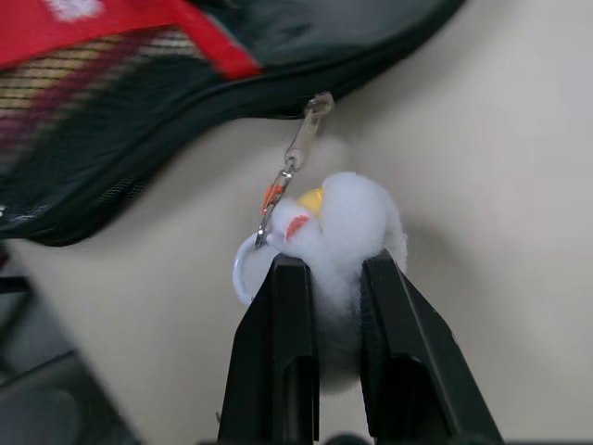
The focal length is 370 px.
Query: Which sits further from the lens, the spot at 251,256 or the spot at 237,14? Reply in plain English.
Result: The spot at 237,14 is farther.
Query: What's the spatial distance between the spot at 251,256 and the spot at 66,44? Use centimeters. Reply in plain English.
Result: I get 12.5 cm.
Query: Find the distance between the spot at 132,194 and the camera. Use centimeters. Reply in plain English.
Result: Depth: 15.5 cm.
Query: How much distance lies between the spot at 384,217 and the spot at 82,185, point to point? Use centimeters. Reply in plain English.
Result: My estimate is 11.6 cm.
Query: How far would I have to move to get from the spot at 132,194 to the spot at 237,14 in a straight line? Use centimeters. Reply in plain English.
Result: I get 8.8 cm.
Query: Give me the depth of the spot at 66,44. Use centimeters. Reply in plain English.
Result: Maybe 14.9 cm.
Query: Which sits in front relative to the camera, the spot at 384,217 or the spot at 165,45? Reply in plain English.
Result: Closer: the spot at 384,217
